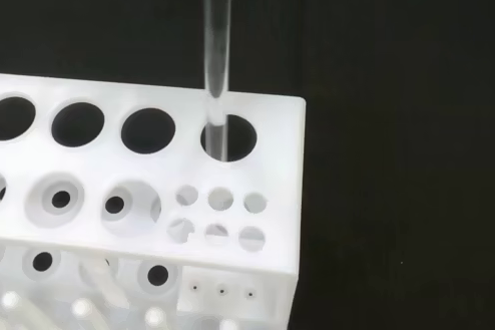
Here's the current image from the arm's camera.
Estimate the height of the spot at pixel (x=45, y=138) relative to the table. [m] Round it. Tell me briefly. It's 0.09m up.
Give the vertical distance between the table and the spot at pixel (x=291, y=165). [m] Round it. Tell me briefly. Its height is 0.09m.
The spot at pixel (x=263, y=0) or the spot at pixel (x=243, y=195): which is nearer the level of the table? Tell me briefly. The spot at pixel (x=263, y=0) is lower.
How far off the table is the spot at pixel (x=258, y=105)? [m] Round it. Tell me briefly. Its height is 0.09m.
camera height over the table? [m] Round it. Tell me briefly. The camera is at 0.30m.
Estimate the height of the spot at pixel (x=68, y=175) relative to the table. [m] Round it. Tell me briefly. It's 0.09m up.
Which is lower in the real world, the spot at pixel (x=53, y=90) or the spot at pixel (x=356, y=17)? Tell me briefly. It's the spot at pixel (x=356, y=17).
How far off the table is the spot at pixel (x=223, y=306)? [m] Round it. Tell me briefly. Its height is 0.02m.
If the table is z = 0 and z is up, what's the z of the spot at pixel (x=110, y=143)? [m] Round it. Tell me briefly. Its height is 0.09m.
